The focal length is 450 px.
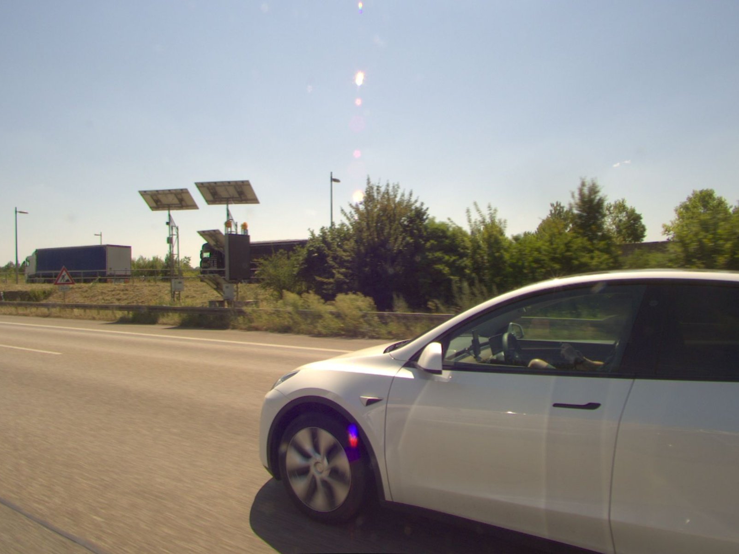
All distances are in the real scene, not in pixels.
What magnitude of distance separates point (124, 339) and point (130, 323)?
6.47 metres

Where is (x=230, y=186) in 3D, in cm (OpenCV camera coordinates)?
(-650, -406, 2095)

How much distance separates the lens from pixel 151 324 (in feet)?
63.1

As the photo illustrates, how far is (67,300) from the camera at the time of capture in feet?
97.7

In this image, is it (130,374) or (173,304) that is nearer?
(130,374)

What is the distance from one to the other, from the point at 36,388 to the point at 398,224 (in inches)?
615

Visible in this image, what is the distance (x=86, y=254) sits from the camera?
148 ft

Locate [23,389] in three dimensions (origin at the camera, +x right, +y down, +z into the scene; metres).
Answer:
(-5.29, 1.65, 6.68)

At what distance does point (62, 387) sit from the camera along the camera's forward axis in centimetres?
693

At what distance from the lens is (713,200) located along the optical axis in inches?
2187

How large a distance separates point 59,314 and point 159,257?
172ft

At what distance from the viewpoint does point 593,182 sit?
17837 millimetres

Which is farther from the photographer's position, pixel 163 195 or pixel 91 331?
pixel 163 195

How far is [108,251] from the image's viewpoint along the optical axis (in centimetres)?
4304

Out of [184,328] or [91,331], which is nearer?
[91,331]

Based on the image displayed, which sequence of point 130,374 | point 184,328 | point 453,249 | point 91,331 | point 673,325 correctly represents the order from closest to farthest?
point 673,325
point 130,374
point 91,331
point 184,328
point 453,249

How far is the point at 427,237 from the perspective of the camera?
1971 centimetres

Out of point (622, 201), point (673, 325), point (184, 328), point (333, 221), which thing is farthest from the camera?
point (622, 201)

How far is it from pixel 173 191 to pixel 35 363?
619 inches

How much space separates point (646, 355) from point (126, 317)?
22.3 metres

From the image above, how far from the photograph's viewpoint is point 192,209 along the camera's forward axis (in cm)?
2433

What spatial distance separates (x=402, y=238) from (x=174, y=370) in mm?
12527

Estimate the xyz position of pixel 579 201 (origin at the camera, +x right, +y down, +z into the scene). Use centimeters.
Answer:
(813, -283, 1801)
